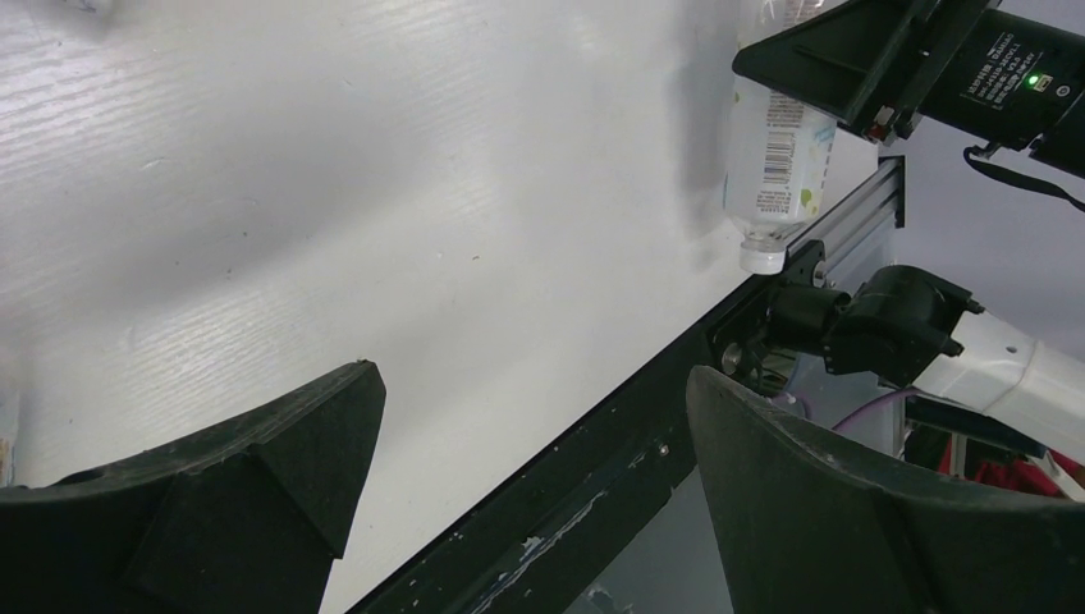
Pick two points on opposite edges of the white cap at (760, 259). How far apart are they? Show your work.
Real size ≈ 3.1 cm
Opposite edges: (740, 257), (785, 262)
Size in pixels = √((785 − 740)² + (262 − 257)²) = 45 px
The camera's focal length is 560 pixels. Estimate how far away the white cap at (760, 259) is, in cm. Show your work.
Depth = focal length × real size ÷ size in pixels = 560 × 3.1 ÷ 45 = 38.6 cm
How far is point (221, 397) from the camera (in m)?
0.25
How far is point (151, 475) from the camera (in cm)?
7.3
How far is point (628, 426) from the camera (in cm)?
43.4
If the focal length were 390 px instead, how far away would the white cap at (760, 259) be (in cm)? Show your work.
Depth = focal length × real size ÷ size in pixels = 390 × 3.1 ÷ 45 = 26.9 cm
